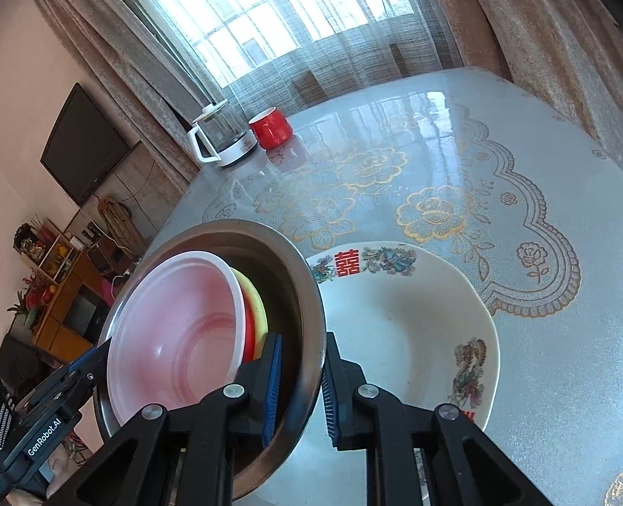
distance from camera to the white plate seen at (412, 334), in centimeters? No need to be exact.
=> 17 cm from the camera.
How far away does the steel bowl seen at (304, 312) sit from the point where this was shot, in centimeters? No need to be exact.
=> 11 cm from the camera.
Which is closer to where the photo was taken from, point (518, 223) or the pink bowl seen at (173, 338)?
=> The pink bowl seen at (173, 338) is nearer.
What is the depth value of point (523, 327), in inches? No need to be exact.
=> The camera is 6 in from point (523, 327).
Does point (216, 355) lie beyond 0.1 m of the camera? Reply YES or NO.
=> YES.
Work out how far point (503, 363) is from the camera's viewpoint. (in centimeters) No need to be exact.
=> 15 cm or so.
